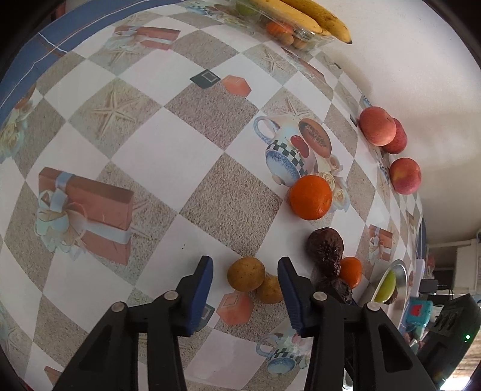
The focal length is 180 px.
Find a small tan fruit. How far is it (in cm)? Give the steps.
Position in the image: (246, 275)
Opposite edges: (227, 274), (265, 274)
Apparent size = 265 - 227 = 38 px
Actual size: about 2.6 cm
Depth = focal length * actual size / apparent size = 180 * 2.6 / 38 = 12.3 cm
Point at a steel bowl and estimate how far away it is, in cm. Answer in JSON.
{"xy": [369, 294], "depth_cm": 18.4}
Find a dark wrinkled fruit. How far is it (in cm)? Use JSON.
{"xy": [324, 244], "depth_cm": 14.3}
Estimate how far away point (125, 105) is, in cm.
10.8
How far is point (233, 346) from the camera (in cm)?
12.3
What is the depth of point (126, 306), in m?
0.063
